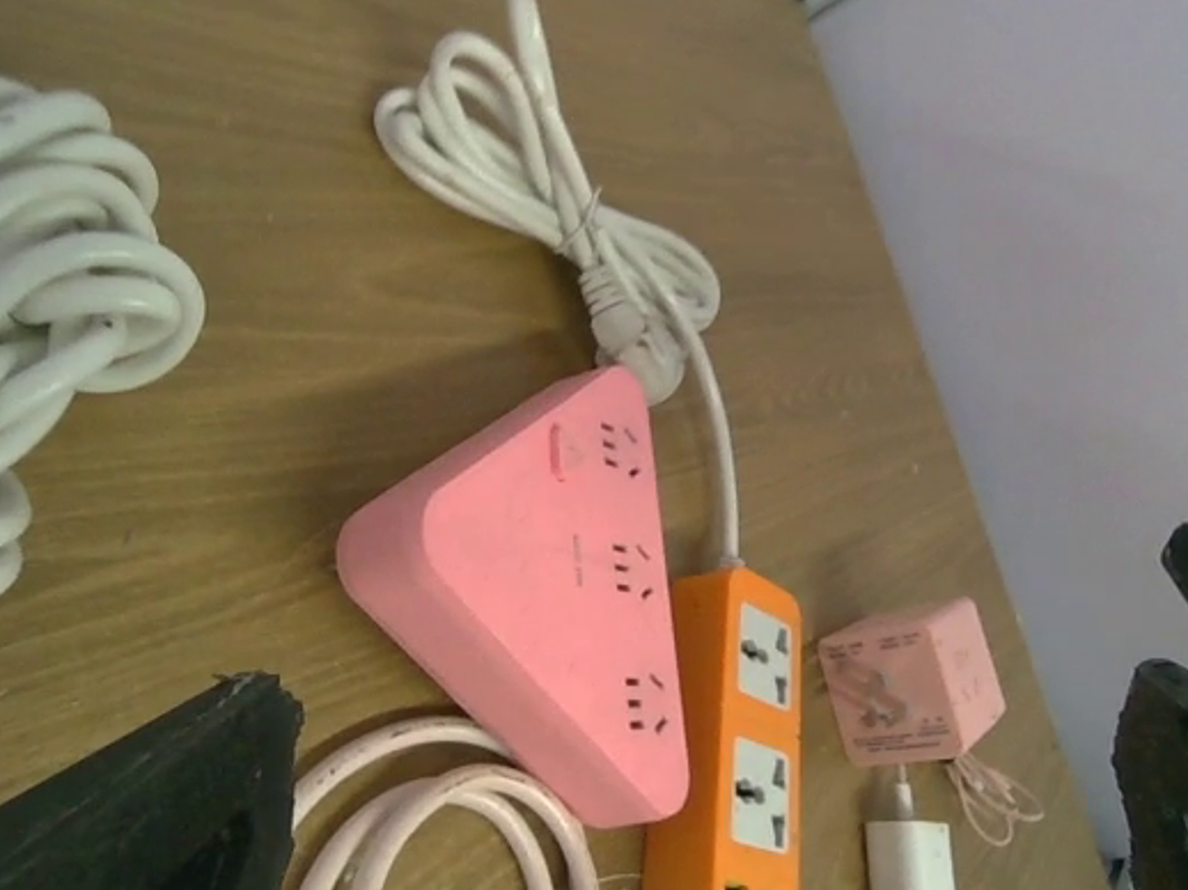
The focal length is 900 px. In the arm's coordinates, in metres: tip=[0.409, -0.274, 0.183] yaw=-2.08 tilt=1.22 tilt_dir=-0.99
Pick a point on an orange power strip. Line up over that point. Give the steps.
Orange power strip: pixel (718, 884)
Spot straight below the gripper: (88, 832)
Offset right in the image ≈ 0.173 m
Offset up in the image ≈ -0.006 m
Image right, in the arm's axes = (cos(yaw), sin(yaw)) = (cos(-2.08), sin(-2.08)) = (-0.487, -0.873)
Image up, in the arm's axes = (-sin(yaw), cos(yaw)) = (0.873, -0.487)
Move = offset right × image right + offset up × image up = 0.173 × (-0.487, -0.873) + (-0.006) × (0.873, -0.487) = (-0.089, -0.148) m
Goal = tip + move = (0.409, -0.274) + (-0.089, -0.148) = (0.320, -0.422) m
Distance to move = √((-0.089)² + (-0.148)²) = 0.173 m
Already lined up (within 0.02 m)? 0.173 ≥ 0.02, so no
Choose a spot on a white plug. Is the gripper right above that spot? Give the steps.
White plug: pixel (909, 852)
Spot straight below the gripper: (88, 832)
Offset right in the image ≈ 0.319 m
Offset up in the image ≈ 0.011 m (measured parallel to the ground, though from here the point appears below the landing spot)
Image right, in the arm's axes = (cos(yaw), sin(yaw)) = (cos(-2.08), sin(-2.08)) = (-0.487, -0.873)
Image up, in the arm's axes = (-sin(yaw), cos(yaw)) = (0.873, -0.487)
Move = offset right × image right + offset up × image up = 0.319 × (-0.487, -0.873) + 0.011 × (0.873, -0.487) = (-0.146, -0.284) m
Goal = tip + move = (0.409, -0.274) + (-0.146, -0.284) = (0.263, -0.558) m
Distance to move = √((-0.146)² + (-0.284)²) = 0.319 m
Lined up (within 0.02 m)? 0.319 ≥ 0.02, so no
